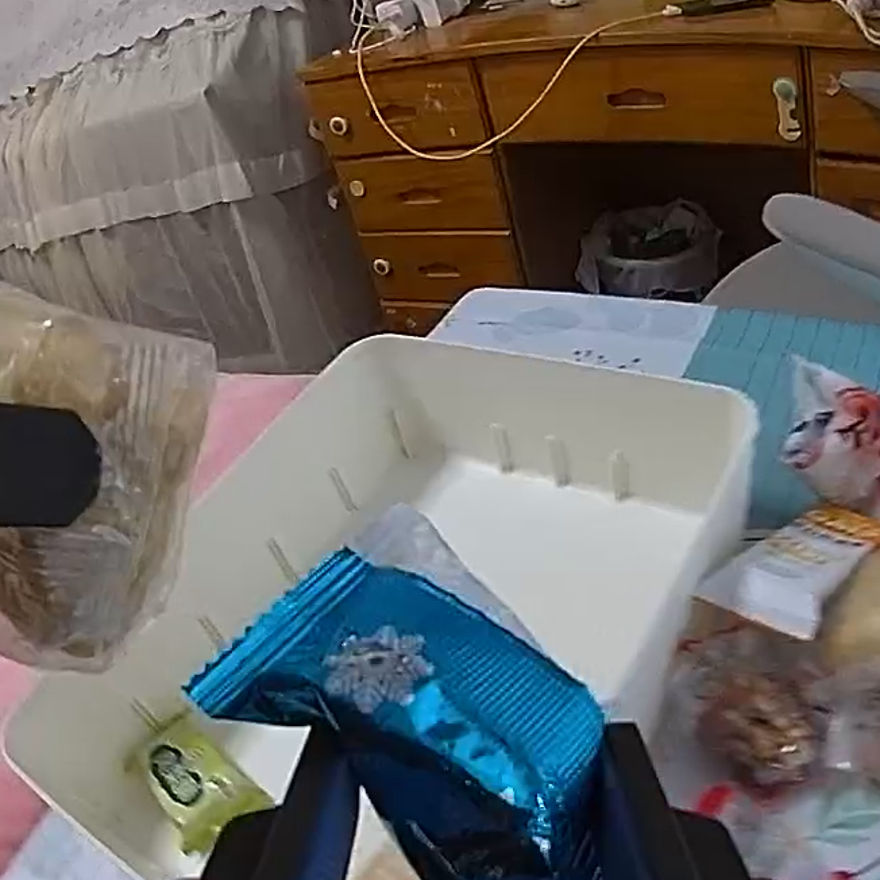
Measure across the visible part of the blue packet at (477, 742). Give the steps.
Physical span ≈ 3.3 cm
Edges: (393, 828), (554, 665)
Span in pixels = sqrt((554 - 393)^2 + (828 - 665)^2) = 229 px
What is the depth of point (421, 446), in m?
0.532
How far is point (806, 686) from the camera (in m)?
0.324
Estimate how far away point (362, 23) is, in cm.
132.8
